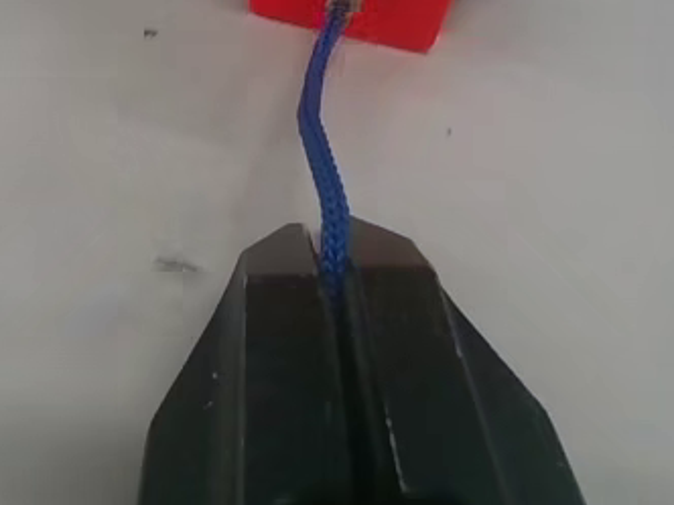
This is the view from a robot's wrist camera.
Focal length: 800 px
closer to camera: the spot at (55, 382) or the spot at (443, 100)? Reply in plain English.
Looks like the spot at (55, 382).
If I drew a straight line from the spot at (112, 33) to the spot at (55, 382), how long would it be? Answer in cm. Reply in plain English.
About 5.9cm apart.
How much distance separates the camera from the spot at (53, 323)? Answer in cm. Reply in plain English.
Close to 10.5cm.
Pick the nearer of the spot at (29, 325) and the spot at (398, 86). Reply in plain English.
The spot at (29, 325) is nearer the lens.
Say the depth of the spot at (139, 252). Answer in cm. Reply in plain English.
Close to 11.1cm.
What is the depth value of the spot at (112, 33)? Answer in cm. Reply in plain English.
I'd say 12.7cm.
